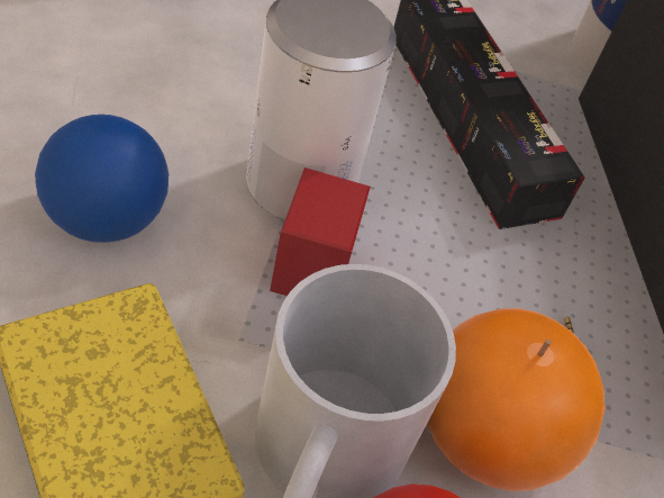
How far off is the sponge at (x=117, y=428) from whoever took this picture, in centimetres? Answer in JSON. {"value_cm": 36.4}
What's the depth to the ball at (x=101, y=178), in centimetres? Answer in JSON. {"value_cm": 41.6}
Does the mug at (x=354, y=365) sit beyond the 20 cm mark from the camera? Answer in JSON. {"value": true}
